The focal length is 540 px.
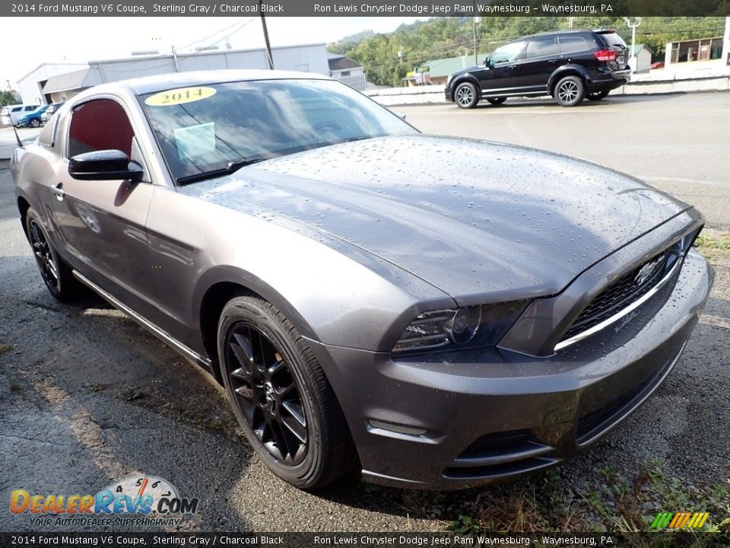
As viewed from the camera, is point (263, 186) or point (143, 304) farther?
point (143, 304)

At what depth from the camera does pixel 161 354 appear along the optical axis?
130 inches

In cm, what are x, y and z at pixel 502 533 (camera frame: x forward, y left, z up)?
(182, -46, -87)

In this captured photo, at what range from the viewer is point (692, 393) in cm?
245

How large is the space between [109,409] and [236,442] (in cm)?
81

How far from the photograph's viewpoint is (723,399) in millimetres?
2381

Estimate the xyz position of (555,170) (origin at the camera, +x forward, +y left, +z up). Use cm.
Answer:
(250, -88, 48)

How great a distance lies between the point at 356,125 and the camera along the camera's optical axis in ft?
10.7

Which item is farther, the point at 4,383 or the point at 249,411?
the point at 4,383

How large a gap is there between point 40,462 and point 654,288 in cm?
267

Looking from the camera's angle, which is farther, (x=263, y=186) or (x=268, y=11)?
(x=268, y=11)

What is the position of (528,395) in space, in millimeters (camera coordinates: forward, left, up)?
(1553, -465, -346)

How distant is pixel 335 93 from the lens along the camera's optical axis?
3562mm

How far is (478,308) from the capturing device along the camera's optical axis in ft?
5.32

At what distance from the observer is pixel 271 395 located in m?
2.07

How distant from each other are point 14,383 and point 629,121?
34.8 ft

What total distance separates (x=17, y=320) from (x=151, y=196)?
91.6 inches

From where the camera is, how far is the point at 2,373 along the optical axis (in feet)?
10.7

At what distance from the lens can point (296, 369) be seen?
1.83 m

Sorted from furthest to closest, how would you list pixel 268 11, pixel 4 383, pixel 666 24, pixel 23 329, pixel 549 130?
pixel 666 24, pixel 268 11, pixel 549 130, pixel 23 329, pixel 4 383

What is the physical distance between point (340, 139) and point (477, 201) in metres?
1.26

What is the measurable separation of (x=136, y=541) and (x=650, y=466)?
191cm

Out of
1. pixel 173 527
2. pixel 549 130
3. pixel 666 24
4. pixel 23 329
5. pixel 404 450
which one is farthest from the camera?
pixel 666 24
